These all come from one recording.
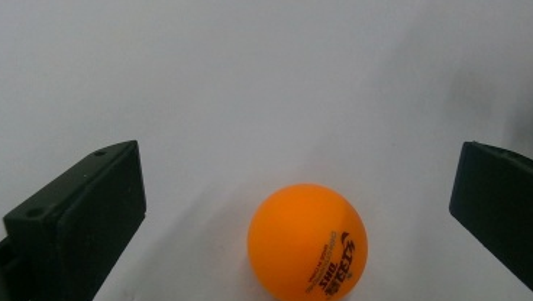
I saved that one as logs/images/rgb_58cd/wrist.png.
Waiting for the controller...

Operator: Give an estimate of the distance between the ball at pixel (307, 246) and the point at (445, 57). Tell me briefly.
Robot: About 0.200 metres, straight-line.
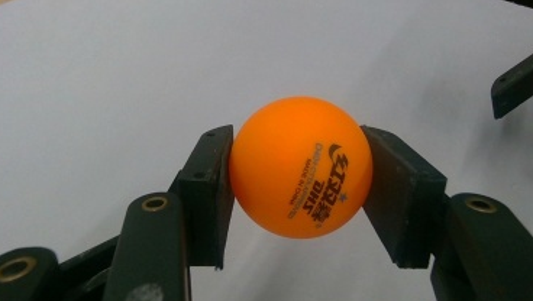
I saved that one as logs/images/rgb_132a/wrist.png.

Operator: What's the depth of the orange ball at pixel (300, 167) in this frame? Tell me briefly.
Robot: 0.079 metres, roughly.
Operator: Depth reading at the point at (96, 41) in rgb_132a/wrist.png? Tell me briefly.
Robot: Close to 0.239 metres.
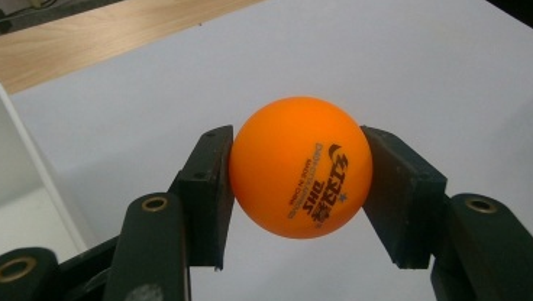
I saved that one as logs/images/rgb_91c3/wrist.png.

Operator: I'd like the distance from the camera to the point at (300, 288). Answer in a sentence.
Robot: It's 0.213 metres away.
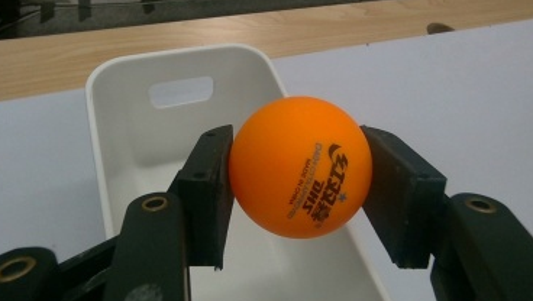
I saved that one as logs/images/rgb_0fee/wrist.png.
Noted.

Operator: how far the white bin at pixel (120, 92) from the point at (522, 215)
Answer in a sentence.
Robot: My estimate is 0.329 metres.
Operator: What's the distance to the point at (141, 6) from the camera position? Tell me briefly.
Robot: 1.463 metres or so.
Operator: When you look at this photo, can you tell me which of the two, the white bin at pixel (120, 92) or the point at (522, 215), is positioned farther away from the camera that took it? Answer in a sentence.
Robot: The point at (522, 215) is the more distant one.
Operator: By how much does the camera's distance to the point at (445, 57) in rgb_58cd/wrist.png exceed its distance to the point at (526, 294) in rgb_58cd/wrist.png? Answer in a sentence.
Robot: I'd say 0.091 metres.
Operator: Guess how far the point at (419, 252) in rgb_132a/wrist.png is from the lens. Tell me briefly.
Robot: Around 0.078 metres.
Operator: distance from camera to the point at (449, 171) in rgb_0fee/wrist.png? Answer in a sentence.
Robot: The point at (449, 171) in rgb_0fee/wrist.png sits about 0.285 metres away.
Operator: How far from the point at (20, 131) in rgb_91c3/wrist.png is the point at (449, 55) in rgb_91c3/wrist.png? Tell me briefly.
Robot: Roughly 0.423 metres in a straight line.
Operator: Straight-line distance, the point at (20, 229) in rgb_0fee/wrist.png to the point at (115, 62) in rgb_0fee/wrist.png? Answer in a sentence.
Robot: My estimate is 0.142 metres.
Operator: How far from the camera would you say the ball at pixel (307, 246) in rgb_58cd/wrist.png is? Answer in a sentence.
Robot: I'd say 0.091 metres.
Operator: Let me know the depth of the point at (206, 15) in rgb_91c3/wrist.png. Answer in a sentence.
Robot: That's 0.385 metres.
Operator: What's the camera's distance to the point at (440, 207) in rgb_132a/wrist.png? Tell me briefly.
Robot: About 0.074 metres from the camera.
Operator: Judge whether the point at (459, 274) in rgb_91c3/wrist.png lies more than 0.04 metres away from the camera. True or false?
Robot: True.
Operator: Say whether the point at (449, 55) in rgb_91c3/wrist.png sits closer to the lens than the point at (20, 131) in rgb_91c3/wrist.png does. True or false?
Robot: False.
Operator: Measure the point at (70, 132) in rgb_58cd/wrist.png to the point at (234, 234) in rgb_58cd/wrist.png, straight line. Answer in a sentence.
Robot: I get 0.088 metres.
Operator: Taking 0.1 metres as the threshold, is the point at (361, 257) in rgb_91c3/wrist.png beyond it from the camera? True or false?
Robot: True.
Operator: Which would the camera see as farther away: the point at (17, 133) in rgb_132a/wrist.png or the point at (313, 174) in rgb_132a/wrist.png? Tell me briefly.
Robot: Looks like the point at (17, 133) in rgb_132a/wrist.png.
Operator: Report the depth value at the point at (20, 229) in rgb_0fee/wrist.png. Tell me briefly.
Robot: Around 0.212 metres.
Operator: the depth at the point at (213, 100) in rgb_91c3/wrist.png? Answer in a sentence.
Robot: It's about 0.288 metres away.
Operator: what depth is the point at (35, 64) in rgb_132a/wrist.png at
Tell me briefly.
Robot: 0.218 metres, roughly.
